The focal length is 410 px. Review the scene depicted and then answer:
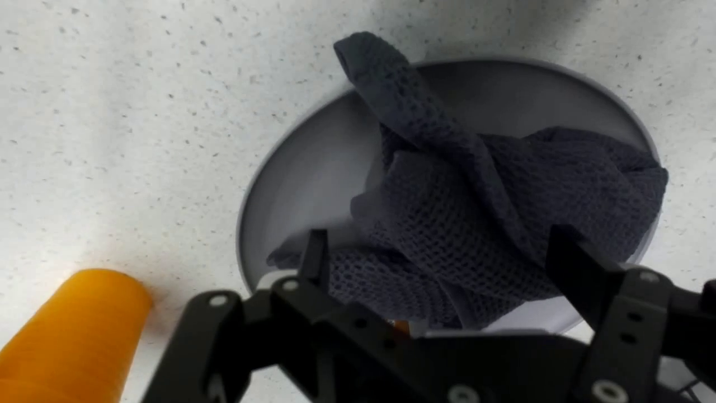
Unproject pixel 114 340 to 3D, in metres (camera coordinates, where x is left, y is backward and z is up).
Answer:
(0.151, -0.250, -0.088)

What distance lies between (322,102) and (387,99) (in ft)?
0.22

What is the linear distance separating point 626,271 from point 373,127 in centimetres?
13.7

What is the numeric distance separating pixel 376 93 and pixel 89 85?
5.89 inches

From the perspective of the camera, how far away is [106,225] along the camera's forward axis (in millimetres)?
256

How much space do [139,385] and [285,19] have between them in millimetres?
346

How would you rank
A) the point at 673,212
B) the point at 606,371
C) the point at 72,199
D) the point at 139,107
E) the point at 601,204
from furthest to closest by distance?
the point at 673,212 → the point at 72,199 → the point at 139,107 → the point at 601,204 → the point at 606,371

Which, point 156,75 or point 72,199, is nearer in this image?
point 156,75

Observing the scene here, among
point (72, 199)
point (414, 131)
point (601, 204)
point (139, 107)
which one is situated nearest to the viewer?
point (414, 131)

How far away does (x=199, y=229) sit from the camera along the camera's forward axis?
26.2cm

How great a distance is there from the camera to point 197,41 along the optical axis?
194mm

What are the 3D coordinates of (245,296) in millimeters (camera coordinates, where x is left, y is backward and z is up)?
(86, -301, -73)

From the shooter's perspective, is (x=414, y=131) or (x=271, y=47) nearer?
(x=414, y=131)

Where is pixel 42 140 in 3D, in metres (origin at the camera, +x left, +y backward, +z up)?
(0.172, -0.220, 0.030)

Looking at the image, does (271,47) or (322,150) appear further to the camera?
(322,150)

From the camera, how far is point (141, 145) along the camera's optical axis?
0.737 feet

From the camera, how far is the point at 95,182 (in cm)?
23.7

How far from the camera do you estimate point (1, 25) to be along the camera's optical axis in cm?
18.5

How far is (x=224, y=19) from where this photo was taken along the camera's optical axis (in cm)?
18.8

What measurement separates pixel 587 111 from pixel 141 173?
249 mm

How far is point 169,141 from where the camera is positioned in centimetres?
22.4

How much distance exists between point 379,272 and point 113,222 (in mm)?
170

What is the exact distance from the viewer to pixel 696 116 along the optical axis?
231 mm
